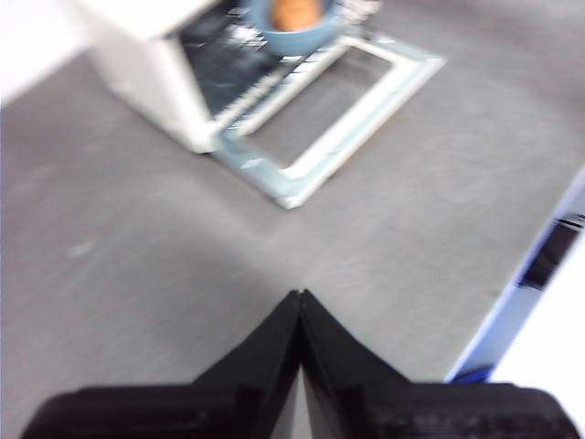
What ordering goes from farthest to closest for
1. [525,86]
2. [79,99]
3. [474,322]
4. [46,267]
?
[79,99]
[525,86]
[46,267]
[474,322]

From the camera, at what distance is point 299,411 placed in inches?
15.77

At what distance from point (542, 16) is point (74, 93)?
2.410ft

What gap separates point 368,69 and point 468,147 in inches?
7.69

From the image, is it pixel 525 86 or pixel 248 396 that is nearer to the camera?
pixel 248 396

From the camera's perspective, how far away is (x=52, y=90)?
2.227 feet

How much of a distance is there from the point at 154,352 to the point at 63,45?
0.57 meters

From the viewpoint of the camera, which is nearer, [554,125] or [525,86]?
[554,125]

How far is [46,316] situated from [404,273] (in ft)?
1.35

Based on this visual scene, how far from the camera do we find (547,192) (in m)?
0.48

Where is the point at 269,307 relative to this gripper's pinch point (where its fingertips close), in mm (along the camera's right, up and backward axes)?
(-34, -66, -331)

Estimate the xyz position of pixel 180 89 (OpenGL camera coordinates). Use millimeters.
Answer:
(-130, 144, -456)

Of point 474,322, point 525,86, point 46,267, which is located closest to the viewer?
point 474,322

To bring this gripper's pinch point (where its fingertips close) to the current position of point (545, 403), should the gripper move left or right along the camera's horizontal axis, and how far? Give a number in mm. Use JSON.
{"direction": "right", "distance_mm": 31}

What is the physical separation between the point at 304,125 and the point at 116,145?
0.893ft

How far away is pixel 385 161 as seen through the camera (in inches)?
20.91

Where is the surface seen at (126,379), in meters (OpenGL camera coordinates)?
(-0.180, -0.166, -0.435)

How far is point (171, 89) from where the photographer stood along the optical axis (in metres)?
0.45

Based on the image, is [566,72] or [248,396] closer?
[248,396]

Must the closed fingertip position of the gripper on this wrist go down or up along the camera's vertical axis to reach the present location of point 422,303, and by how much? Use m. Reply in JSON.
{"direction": "down", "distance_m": 0.057}

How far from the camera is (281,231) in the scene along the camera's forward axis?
49.9 centimetres

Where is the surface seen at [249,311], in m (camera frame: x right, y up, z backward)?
(-0.054, -0.100, -0.455)

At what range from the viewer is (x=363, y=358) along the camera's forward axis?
0.285 ft

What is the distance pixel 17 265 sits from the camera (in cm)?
52.0

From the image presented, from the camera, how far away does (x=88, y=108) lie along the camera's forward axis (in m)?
0.65

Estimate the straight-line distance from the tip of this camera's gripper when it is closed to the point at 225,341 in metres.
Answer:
0.34

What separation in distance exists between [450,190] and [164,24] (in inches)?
14.13
